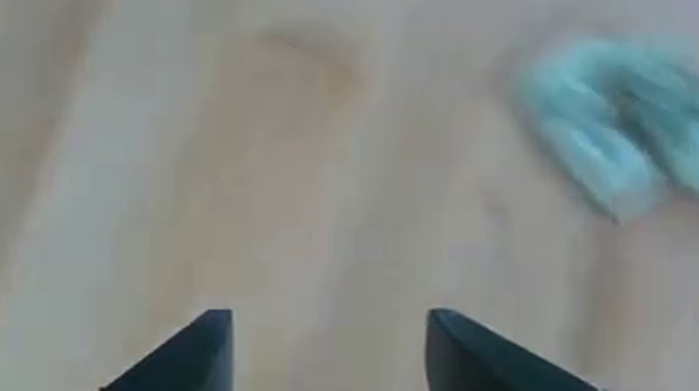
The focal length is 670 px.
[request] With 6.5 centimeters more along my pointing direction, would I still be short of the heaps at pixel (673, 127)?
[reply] Yes
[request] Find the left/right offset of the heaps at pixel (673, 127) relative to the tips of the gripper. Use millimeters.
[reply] 118 millimeters to the right
